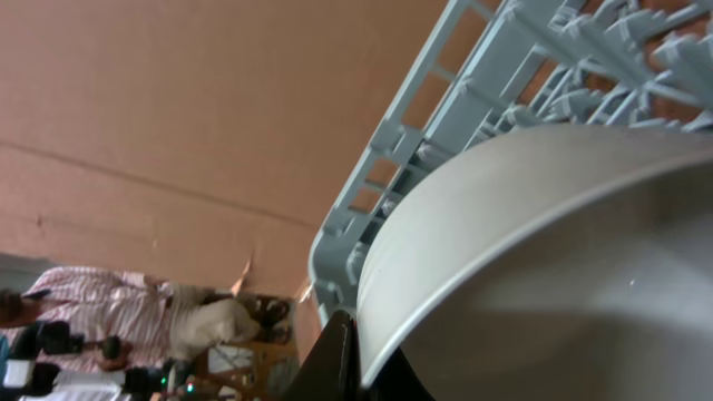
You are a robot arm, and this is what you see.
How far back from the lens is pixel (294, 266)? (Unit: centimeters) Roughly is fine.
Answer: about 53 cm
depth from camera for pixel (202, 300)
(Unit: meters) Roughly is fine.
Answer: about 1.67 m
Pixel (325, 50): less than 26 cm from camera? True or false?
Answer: false
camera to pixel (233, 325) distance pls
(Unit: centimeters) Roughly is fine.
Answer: about 152 cm
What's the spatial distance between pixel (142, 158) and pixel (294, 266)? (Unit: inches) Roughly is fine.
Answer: about 10 in
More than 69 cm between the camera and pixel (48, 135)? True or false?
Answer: false
